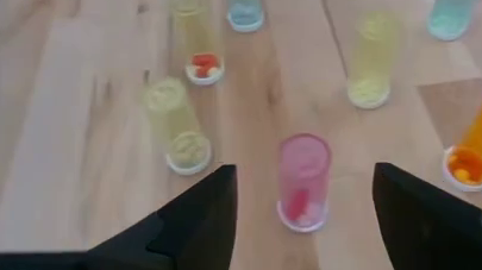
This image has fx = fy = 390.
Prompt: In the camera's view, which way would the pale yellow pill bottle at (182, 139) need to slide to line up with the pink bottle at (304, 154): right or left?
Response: right

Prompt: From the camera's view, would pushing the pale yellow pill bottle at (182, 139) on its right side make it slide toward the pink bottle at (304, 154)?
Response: no

